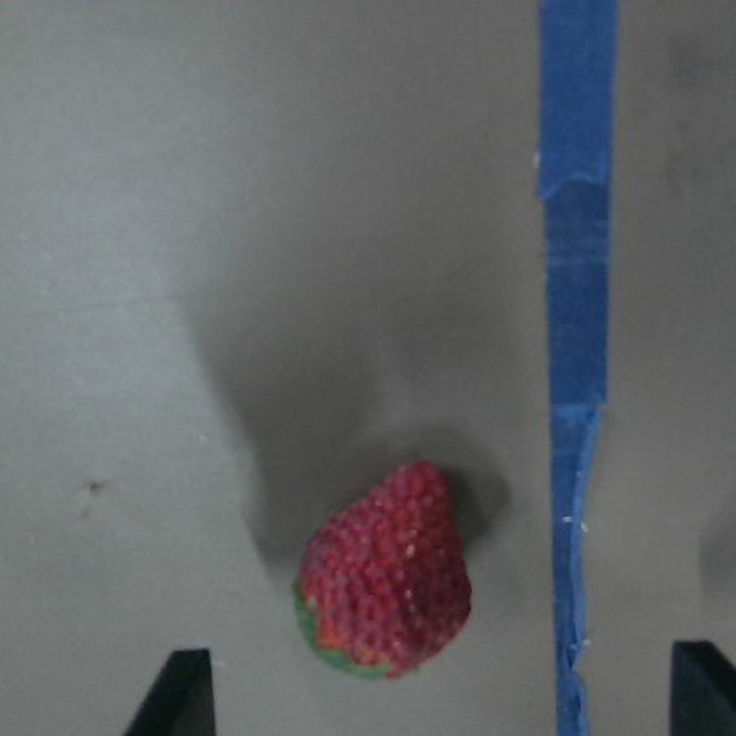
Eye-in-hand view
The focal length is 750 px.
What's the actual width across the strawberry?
around 32 millimetres
